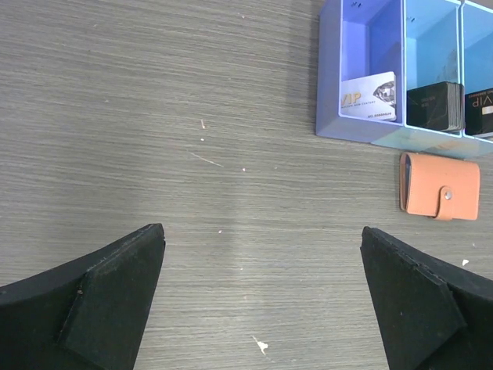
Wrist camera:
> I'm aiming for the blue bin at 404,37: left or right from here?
right
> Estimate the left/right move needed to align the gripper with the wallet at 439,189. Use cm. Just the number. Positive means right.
21.6
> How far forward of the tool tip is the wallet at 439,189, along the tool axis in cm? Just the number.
18.4
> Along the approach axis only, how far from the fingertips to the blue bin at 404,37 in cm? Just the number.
28.2
